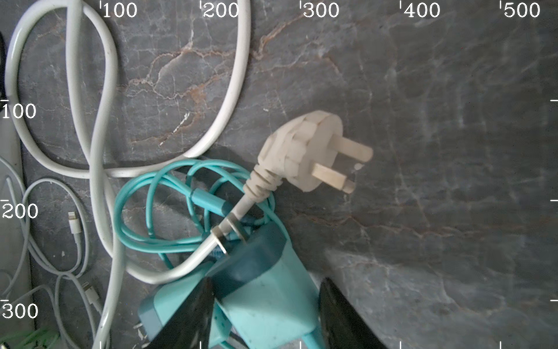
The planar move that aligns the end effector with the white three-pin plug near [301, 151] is 0.6 inches to the right and 2.4 inches up.
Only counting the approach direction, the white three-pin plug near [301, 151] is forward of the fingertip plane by 0.5 inches.
